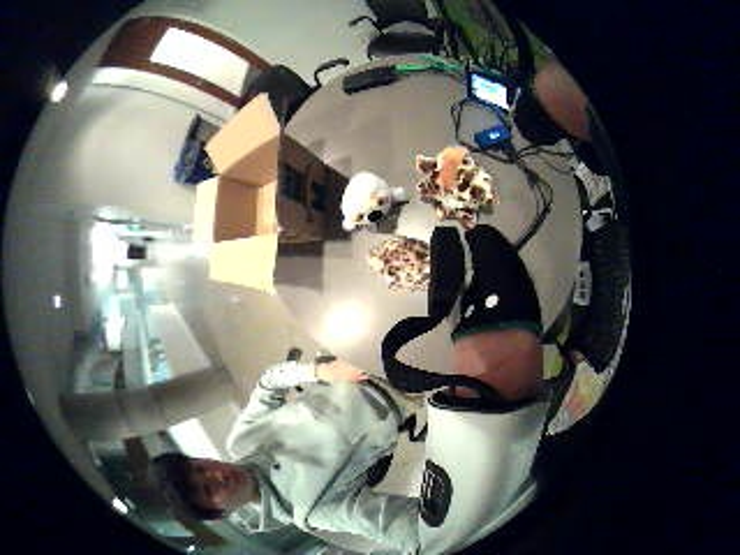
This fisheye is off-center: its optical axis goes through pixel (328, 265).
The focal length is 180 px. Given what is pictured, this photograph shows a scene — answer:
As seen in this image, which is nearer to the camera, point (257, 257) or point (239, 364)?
point (257, 257)

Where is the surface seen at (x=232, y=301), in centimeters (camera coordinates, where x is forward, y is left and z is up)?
(202.2, 118.0, -44.9)

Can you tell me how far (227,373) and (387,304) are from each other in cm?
287.0

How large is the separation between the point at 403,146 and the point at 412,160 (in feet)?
0.135

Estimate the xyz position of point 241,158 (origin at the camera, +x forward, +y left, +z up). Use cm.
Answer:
(38.1, 21.8, 27.1)

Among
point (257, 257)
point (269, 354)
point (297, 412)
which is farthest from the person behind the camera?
point (269, 354)

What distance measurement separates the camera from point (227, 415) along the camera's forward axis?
6.220 feet

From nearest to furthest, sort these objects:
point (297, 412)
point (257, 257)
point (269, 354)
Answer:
point (257, 257) → point (297, 412) → point (269, 354)

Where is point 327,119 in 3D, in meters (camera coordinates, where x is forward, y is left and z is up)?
(0.420, 0.003, 0.420)

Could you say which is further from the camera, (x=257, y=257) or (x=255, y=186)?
(x=255, y=186)

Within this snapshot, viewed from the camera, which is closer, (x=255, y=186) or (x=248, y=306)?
(x=255, y=186)

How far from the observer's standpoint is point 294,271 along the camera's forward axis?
1.588 ft

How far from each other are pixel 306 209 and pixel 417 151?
10.66 inches

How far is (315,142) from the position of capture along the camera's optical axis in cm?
44.1

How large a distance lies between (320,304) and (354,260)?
5.68 inches

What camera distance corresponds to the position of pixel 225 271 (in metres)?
0.395

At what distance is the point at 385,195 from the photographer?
26.0 centimetres

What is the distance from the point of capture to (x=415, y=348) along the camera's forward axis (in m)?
0.332

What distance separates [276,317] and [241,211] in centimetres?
133.1

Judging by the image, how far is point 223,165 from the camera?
1.344 ft

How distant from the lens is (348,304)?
16.10 inches

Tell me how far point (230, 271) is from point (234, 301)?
6.224 ft

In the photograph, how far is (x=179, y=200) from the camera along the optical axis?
178.4 cm
